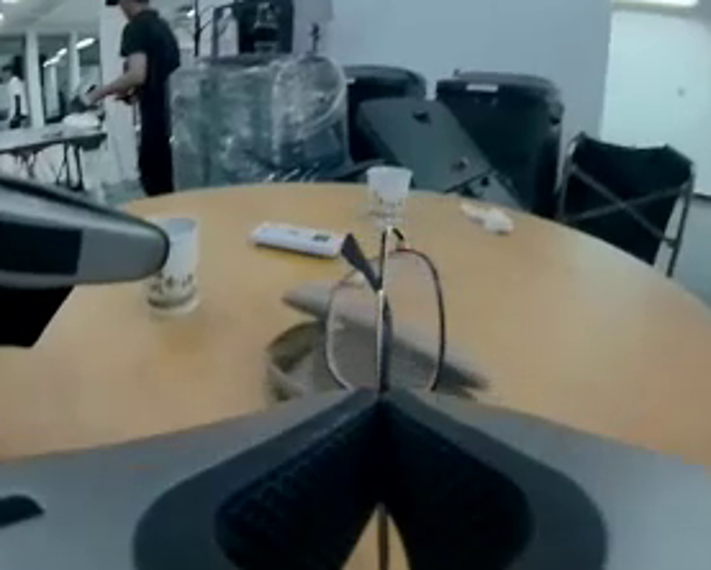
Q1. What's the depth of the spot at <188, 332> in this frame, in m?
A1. 0.361

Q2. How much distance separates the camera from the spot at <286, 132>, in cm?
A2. 129.6

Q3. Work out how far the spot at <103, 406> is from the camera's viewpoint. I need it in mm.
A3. 272

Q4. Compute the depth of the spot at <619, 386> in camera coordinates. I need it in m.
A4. 0.303

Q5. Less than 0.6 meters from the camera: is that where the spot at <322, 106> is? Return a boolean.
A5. False

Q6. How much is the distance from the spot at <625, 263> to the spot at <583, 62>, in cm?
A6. 184.2

